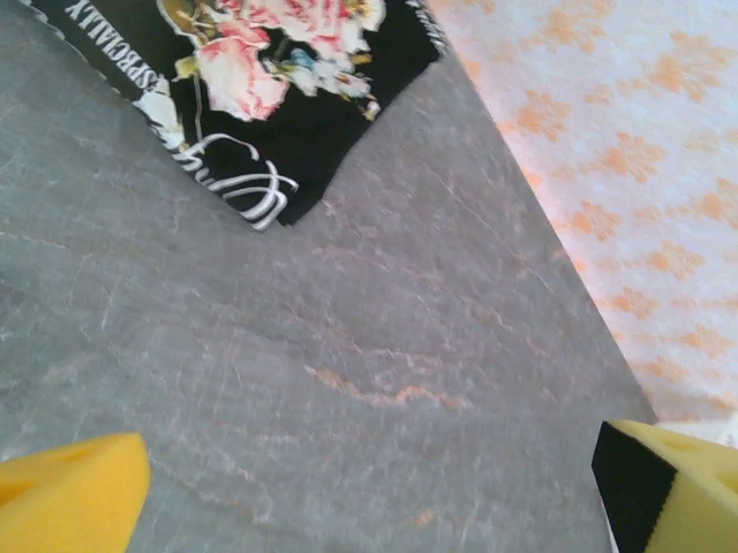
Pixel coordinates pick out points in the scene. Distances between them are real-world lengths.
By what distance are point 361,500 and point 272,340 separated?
0.490 ft

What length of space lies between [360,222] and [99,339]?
0.633ft

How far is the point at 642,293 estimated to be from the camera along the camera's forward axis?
549mm

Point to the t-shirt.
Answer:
(277,81)

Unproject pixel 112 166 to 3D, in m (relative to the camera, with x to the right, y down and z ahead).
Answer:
(-0.138, -0.061, 0.248)

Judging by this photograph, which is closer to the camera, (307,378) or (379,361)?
(307,378)

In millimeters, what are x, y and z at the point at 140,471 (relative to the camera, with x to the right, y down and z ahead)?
(-45, 39, 90)

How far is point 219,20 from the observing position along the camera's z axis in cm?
24.1

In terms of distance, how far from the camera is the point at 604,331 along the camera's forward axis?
0.600 meters

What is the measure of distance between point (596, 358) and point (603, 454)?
1.838ft

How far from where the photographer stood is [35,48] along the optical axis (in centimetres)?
22.7

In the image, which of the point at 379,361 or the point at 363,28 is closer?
the point at 363,28

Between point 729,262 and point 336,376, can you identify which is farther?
point 729,262

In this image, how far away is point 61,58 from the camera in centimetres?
23.4

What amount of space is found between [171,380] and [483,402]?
0.972 ft

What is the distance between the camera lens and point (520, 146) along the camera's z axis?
47.8 centimetres

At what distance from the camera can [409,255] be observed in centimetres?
38.4

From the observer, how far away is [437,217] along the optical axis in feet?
1.328
